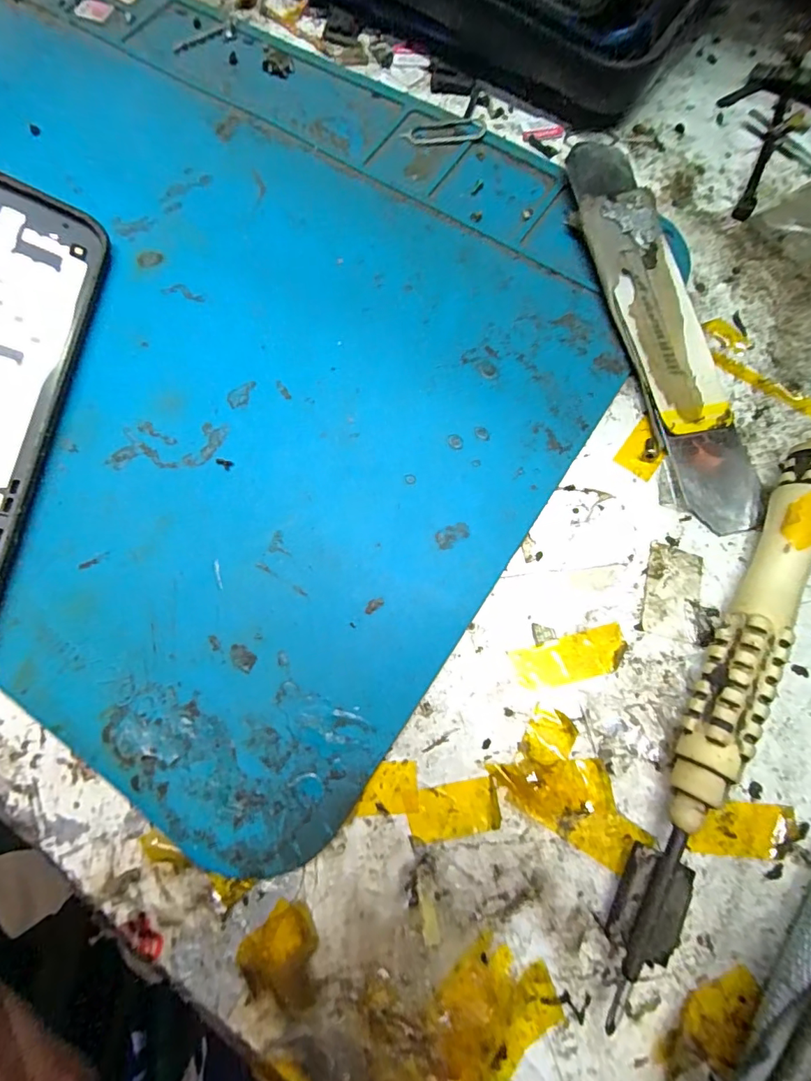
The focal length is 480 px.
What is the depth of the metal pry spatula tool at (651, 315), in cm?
12.6
